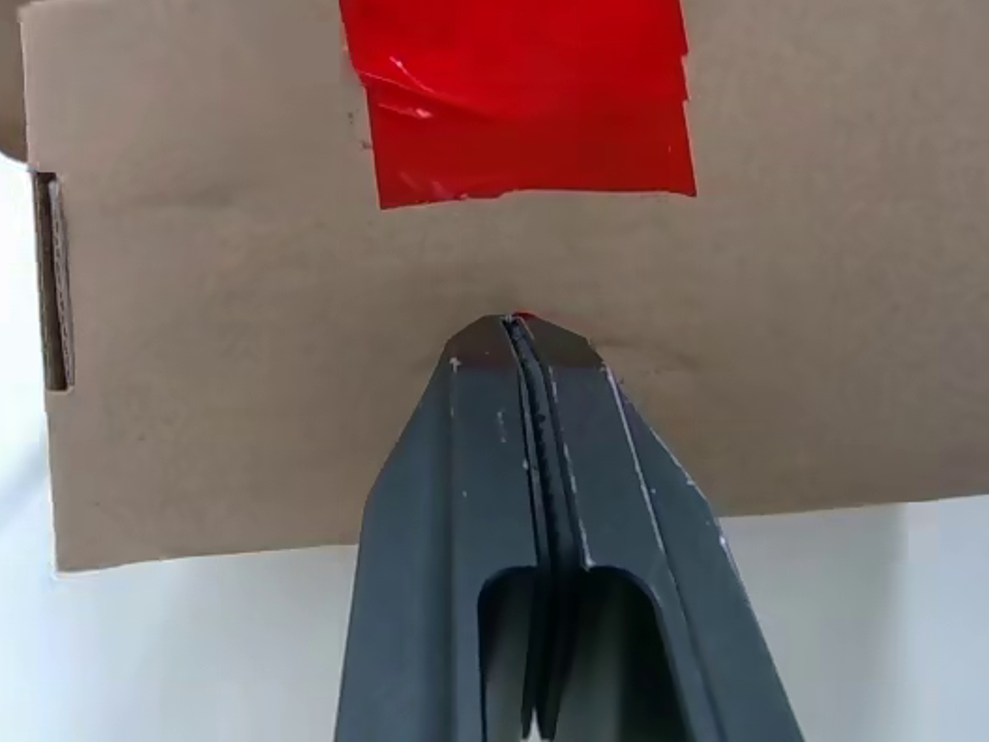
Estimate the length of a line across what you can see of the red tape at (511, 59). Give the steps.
True span ≈ 4.7 cm
Edges: (361, 85), (684, 31)
Apparent span = √((684 - 361)² + (85 - 31)²) = 327 px
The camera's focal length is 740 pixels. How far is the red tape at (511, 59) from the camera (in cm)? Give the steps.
Depth = focal length × true span / apparent span = 740 × 4.7 / 327 = 10.6 cm
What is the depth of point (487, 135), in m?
0.106
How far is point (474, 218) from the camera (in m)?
0.106
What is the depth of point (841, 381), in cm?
10.0
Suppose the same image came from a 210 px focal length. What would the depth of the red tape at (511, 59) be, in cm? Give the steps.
Depth = focal length × true span / apparent span = 210 × 4.7 / 327 = 3.0 cm
